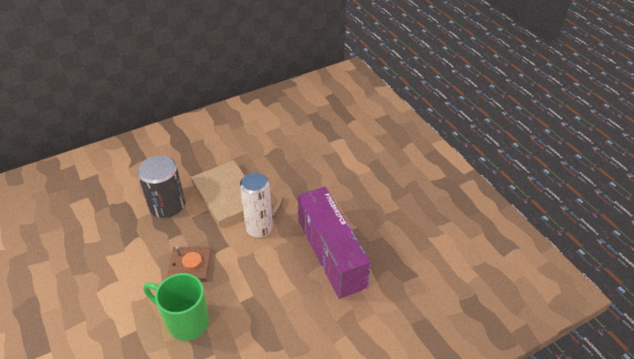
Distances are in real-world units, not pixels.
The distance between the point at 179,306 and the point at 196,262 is 85 mm.
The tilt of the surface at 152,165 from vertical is 90 degrees.
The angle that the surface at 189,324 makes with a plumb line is 1 degree.
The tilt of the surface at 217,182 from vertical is 90 degrees.
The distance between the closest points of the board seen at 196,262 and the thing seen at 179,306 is 45 mm.
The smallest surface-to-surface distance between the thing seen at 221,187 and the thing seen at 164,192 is 30 mm.
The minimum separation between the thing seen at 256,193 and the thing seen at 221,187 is 13 mm.
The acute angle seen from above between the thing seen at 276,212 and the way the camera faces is 18 degrees.
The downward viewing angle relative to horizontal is 46 degrees.
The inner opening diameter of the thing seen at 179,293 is 70 mm.
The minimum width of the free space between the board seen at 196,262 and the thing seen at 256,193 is 77 mm.
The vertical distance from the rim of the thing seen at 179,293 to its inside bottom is 85 mm.
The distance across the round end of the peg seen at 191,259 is 35 mm.
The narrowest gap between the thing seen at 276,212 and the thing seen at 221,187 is 23 mm.
